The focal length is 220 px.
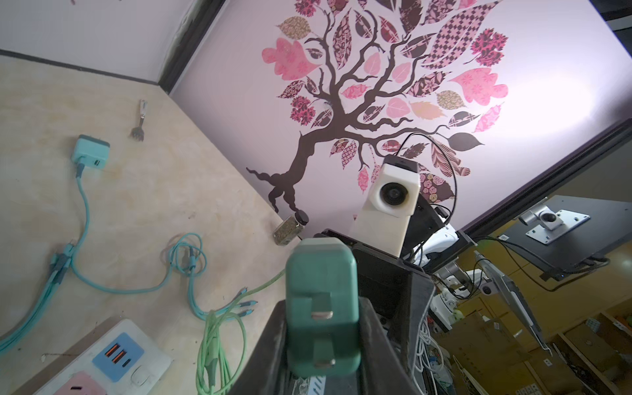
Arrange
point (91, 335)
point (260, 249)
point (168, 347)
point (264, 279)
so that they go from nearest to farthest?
point (91, 335) < point (168, 347) < point (264, 279) < point (260, 249)

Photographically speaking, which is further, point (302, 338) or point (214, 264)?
point (214, 264)

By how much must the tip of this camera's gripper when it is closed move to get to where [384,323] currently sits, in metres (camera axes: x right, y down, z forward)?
(0.059, 0.063, 0.104)

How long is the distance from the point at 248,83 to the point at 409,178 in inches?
27.87

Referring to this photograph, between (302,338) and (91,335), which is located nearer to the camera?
(302,338)

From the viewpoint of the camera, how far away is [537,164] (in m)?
0.624

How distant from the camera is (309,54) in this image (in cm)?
67.1

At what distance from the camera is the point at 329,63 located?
2.186 ft

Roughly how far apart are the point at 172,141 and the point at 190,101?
26.6 cm

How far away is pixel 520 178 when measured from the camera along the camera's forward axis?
63.9 cm

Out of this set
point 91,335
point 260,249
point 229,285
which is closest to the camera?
point 91,335

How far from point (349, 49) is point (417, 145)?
33.4 cm

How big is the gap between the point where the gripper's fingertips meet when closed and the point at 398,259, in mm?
127

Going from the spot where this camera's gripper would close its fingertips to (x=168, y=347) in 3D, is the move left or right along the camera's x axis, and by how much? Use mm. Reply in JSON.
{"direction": "left", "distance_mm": 209}

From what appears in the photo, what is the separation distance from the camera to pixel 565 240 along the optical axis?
0.547 meters

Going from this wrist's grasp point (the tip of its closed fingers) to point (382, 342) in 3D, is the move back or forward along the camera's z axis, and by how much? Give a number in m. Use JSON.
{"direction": "back", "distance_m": 0.026}

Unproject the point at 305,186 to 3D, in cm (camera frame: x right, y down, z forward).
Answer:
(-4.8, -0.4, 77.1)

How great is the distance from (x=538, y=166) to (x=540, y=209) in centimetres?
11.6

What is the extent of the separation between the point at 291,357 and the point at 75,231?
0.406 m

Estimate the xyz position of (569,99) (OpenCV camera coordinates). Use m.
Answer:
(0.655, -0.214, 0.575)

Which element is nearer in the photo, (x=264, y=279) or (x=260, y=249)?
(x=264, y=279)

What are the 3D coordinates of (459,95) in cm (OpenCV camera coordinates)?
(39.4, -24.2, 62.2)

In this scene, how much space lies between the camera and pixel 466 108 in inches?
24.60

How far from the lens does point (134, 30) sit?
0.586 metres

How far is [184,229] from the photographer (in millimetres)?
441

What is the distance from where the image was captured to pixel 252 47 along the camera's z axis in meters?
0.697

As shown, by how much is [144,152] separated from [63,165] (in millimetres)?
144
